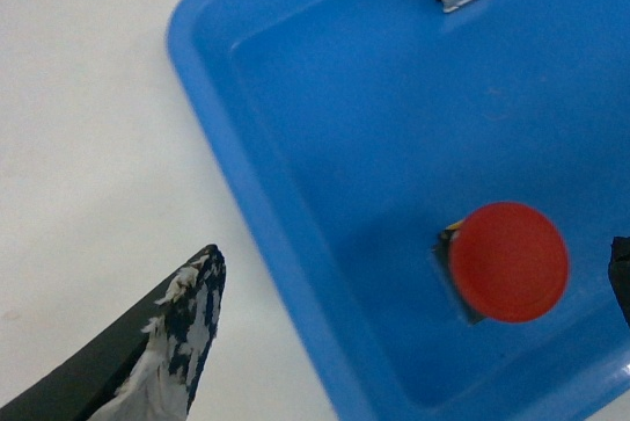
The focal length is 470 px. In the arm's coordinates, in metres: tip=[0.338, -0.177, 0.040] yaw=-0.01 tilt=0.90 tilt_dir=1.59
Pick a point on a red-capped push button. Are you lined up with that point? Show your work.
Red-capped push button: pixel (508, 262)
Spot straight below the gripper: (414, 298)
Offset right in the image ≈ 0.029 m
Offset up in the image ≈ 0.005 m
Image right, in the arm's axes = (cos(yaw), sin(yaw)) = (cos(-0.01), sin(-0.01)) = (1.000, -0.010)
Image up, in the arm's axes = (-sin(yaw), cos(yaw)) = (0.010, 1.000)
Move = offset right · image right + offset up · image up = 0.029 · (1.000, -0.010) + 0.005 · (0.010, 1.000) = (0.029, 0.005) m
Target = tip + move = (0.338, -0.177) + (0.029, 0.005) = (0.367, -0.172) m
Length of the move = √(0.029² + 0.005²) = 0.029 m
Lined up (within 0.02 m)? 0.029 ≥ 0.02, so no
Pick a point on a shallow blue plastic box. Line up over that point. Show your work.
Shallow blue plastic box: pixel (291, 201)
Spot straight below the gripper: (414, 298)
Offset right in the image ≈ -0.057 m
Offset up in the image ≈ 0.046 m
Image right, in the arm's axes = (cos(yaw), sin(yaw)) = (cos(-0.01), sin(-0.01)) = (1.000, -0.010)
Image up, in the arm's axes = (-sin(yaw), cos(yaw)) = (0.010, 1.000)
Move = offset right · image right + offset up · image up = -0.057 · (1.000, -0.010) + 0.046 · (0.010, 1.000) = (-0.057, 0.047) m
Target = tip + move = (0.338, -0.177) + (-0.057, 0.047) = (0.281, -0.130) m
Length of the move = √((-0.057)² + 0.047²) = 0.074 m
Lined up before the move (within 0.02 m)? 0.074 ≥ 0.02, so no
